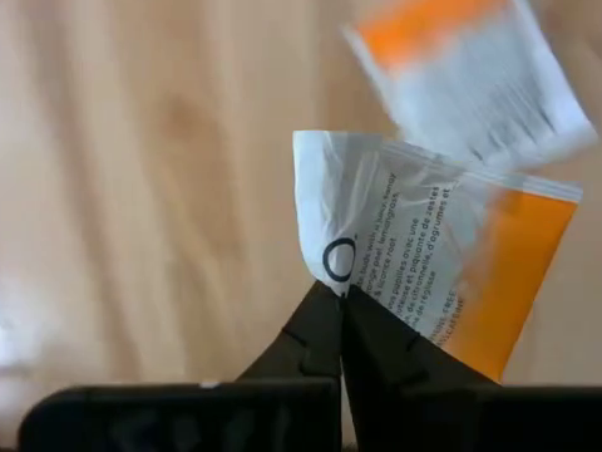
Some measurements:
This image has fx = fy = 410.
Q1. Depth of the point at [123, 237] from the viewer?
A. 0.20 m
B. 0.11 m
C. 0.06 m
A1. A

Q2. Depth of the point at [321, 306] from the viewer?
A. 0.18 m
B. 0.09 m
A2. B

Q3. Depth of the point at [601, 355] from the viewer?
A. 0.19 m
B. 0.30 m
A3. A

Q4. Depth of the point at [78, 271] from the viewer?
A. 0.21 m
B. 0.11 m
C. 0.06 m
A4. A

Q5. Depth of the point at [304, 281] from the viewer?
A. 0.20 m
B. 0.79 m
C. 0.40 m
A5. A

